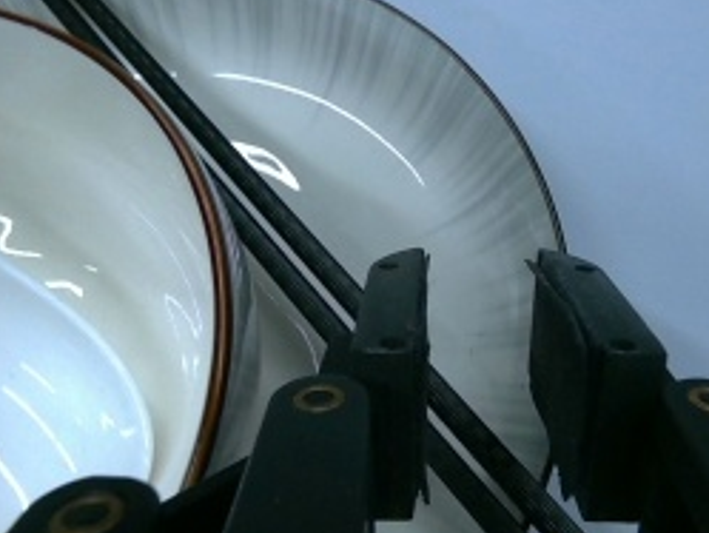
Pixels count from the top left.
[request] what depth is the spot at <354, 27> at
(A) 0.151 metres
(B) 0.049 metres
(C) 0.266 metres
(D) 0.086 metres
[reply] (A)
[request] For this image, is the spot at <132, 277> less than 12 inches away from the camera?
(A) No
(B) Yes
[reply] (B)
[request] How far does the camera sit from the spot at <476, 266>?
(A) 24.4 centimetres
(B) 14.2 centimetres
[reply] (B)
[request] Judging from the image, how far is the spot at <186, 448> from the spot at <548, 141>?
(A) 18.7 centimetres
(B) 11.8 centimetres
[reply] (B)
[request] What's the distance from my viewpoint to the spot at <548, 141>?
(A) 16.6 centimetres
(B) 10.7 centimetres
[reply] (A)
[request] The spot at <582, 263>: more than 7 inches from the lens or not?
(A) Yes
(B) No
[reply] (B)
